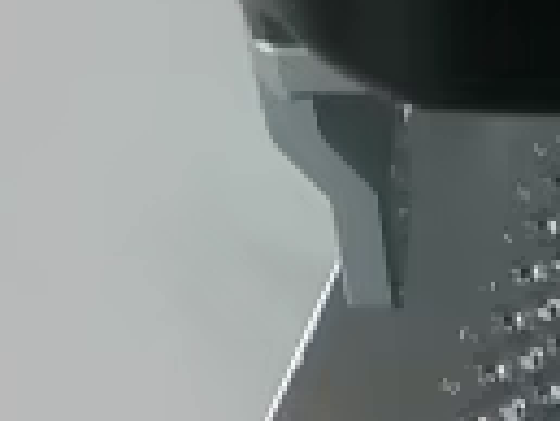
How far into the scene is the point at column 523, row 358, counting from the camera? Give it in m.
0.446
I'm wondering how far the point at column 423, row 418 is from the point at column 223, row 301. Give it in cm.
7.7
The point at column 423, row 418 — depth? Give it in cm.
43.3
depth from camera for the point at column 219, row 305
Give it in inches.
17.7
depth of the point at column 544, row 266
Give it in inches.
18.1
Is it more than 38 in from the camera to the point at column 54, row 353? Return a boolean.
false
